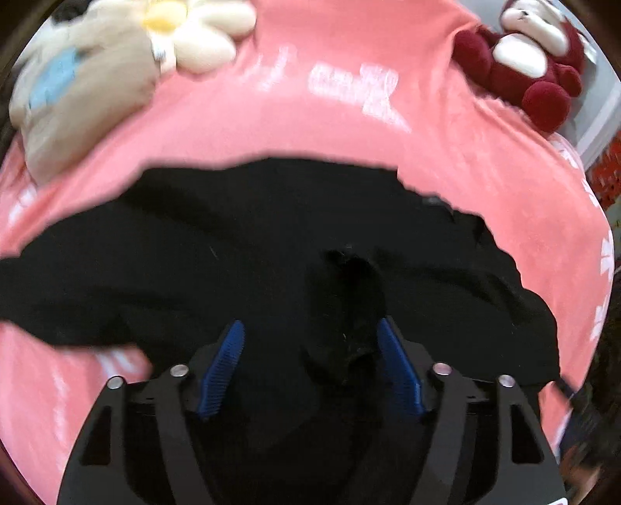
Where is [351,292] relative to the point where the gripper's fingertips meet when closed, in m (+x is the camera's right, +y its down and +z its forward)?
(0.024, -0.016, 0.009)

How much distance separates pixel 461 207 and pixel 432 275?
18.6 centimetres

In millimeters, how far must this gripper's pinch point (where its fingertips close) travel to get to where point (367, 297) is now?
35

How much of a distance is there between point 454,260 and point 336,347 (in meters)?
0.137

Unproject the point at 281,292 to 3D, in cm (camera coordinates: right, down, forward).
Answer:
(-1.7, 1.8, 13.0)

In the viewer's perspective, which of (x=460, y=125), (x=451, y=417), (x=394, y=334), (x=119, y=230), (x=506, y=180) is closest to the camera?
(x=451, y=417)

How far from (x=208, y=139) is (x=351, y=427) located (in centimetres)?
27.2

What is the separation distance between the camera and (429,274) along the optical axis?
170 millimetres

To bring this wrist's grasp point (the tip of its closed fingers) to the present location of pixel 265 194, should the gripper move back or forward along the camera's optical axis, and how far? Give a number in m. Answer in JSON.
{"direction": "forward", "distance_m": 0.034}

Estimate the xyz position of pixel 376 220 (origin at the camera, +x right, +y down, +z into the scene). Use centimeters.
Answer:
(5.0, -3.1, 17.9)

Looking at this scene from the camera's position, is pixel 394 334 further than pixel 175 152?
No

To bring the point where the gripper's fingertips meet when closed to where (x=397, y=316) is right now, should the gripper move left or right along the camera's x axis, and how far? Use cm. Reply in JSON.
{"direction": "right", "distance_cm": 5.5}

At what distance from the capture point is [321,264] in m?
0.146

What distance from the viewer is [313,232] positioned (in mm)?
157

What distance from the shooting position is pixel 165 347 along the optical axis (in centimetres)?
9.7

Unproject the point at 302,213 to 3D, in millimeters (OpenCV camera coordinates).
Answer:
(-6, -32, 163)

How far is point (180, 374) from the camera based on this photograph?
0.212 ft

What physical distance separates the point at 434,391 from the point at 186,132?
304 mm

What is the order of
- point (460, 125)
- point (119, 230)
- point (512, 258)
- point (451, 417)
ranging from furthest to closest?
point (460, 125) > point (512, 258) > point (119, 230) > point (451, 417)

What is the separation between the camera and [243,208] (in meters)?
0.151

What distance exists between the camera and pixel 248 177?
17.0 centimetres

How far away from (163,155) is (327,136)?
0.618 ft

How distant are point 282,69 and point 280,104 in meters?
0.256

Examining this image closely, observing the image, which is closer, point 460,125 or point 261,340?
point 261,340

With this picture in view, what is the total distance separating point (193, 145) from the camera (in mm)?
203

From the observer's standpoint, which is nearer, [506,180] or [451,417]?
[451,417]

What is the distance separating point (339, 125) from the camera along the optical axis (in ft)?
0.964
